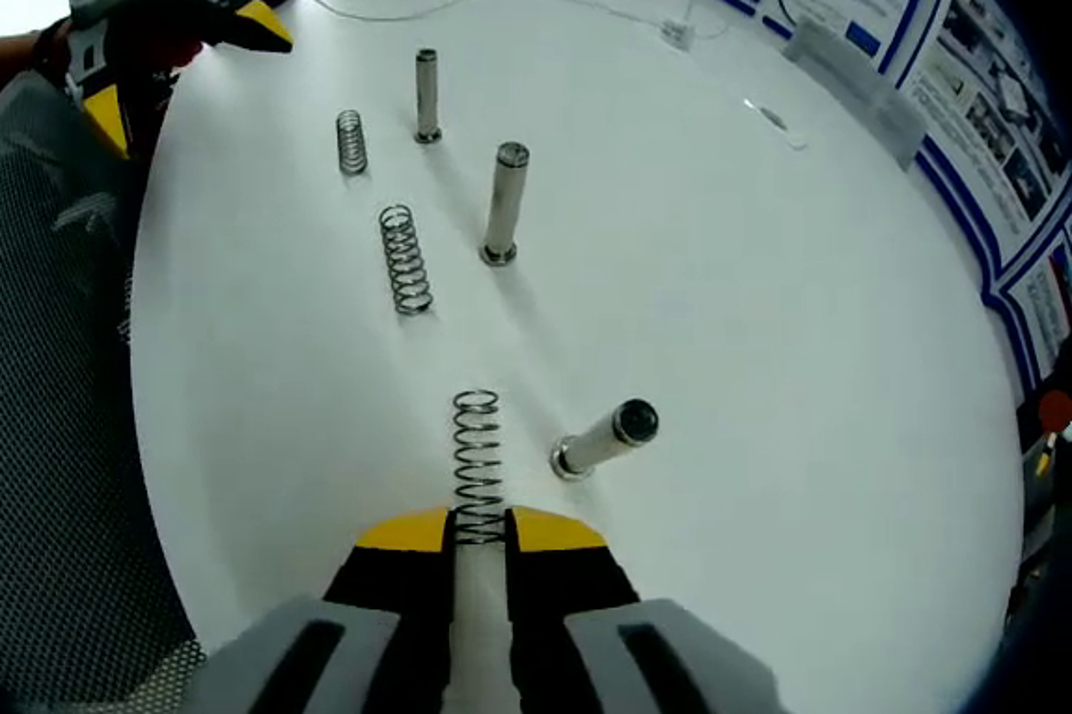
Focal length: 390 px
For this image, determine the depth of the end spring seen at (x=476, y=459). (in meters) 0.135 m, roughly.
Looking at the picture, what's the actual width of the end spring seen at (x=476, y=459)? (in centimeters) Somewhere near 1.7 cm.
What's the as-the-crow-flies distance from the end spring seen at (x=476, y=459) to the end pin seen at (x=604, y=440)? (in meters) Looks like 0.056 m.
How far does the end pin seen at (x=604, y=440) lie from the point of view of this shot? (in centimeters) That's 9.4 cm.
